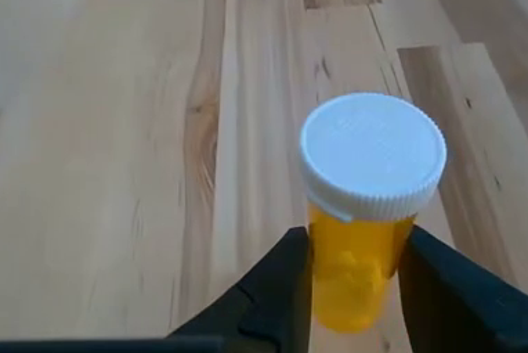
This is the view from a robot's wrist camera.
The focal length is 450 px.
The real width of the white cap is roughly 1.0 in.
